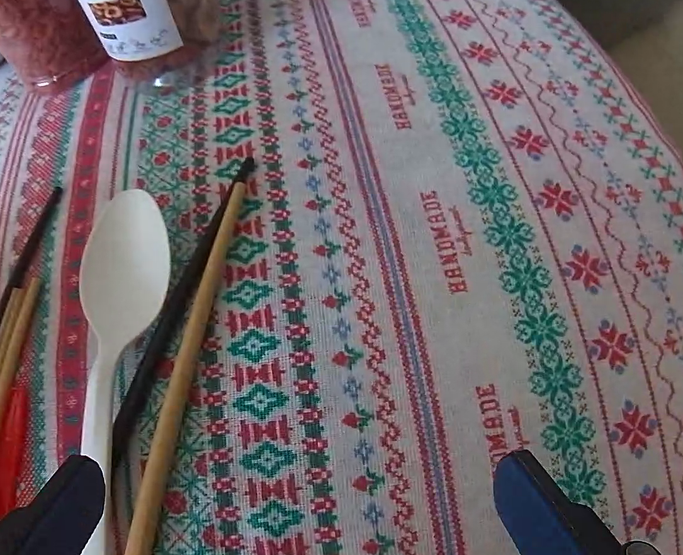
> Find the depth of point 561,135. Tell me briefly.
Looks like 7.5 in.
> Find the depth of point 587,501. Tell me briefly.
Looks like 4.9 in.
> Find the depth of point 490,40. Tell me briefly.
Looks like 8.6 in.
